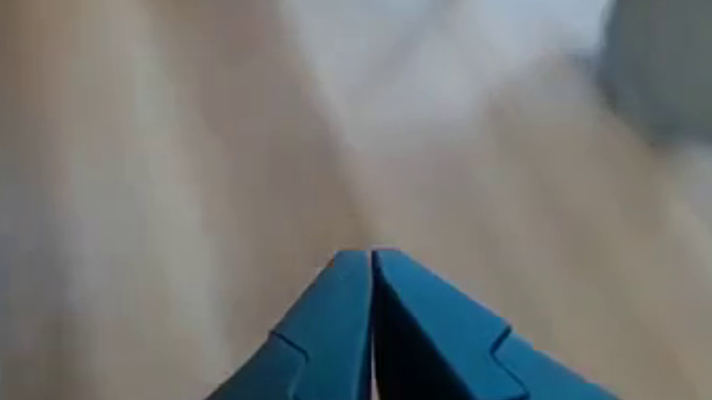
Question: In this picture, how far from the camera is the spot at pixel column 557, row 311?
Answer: 18.2cm from the camera.

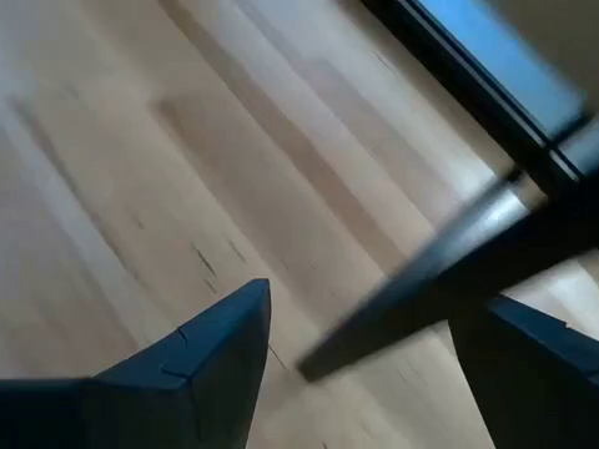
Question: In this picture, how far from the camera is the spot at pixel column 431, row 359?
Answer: 17.6cm from the camera.

